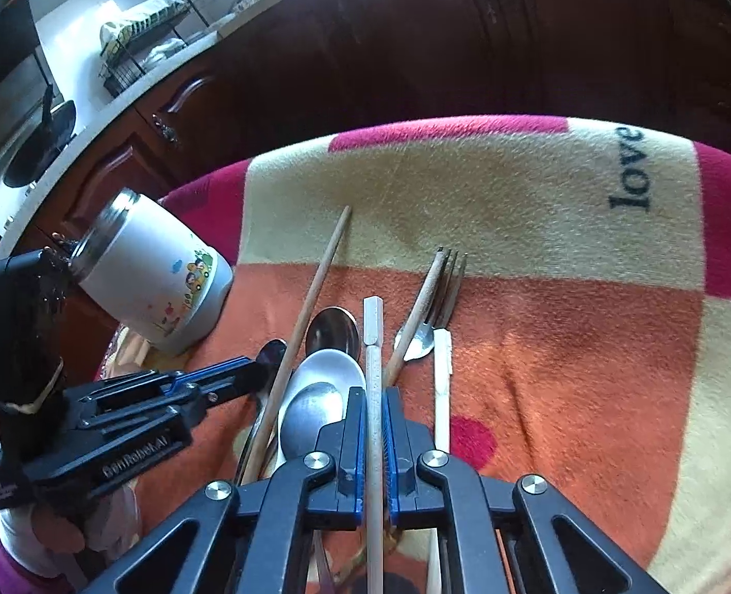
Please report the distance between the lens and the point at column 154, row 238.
~195 millimetres
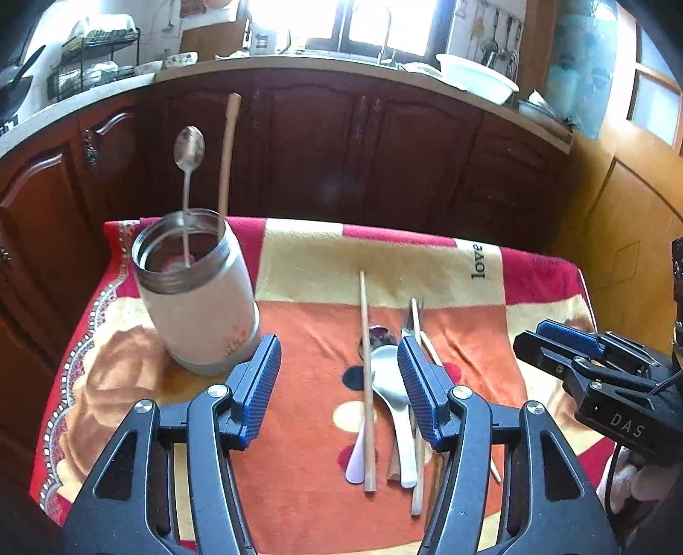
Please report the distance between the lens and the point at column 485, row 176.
~888 millimetres
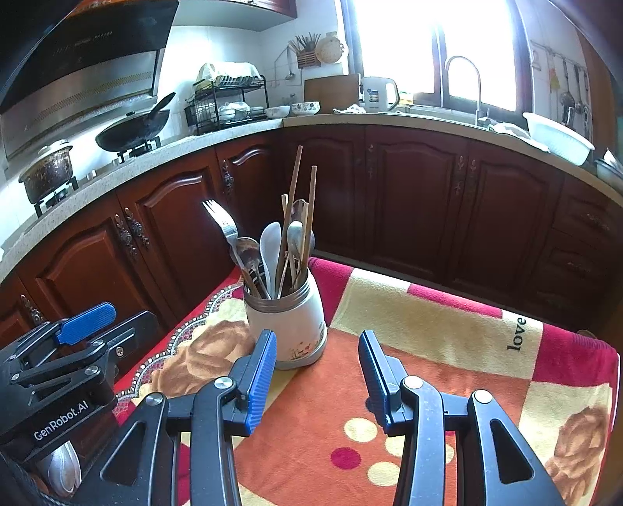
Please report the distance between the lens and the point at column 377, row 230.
~1067 millimetres
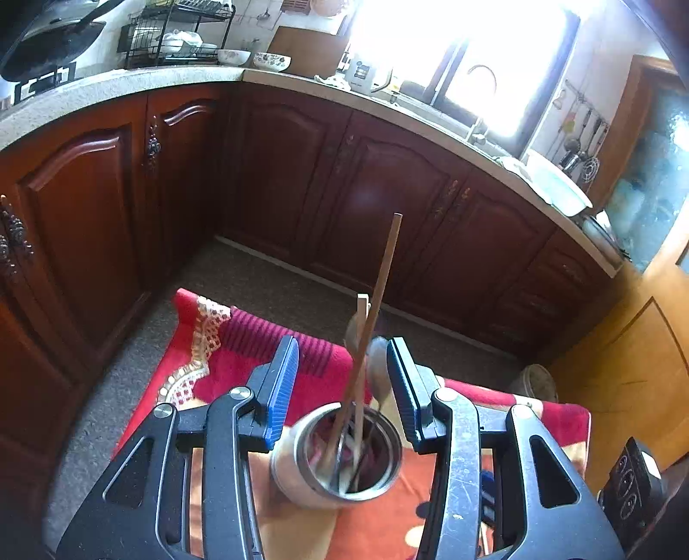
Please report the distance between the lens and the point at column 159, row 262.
~741 millimetres
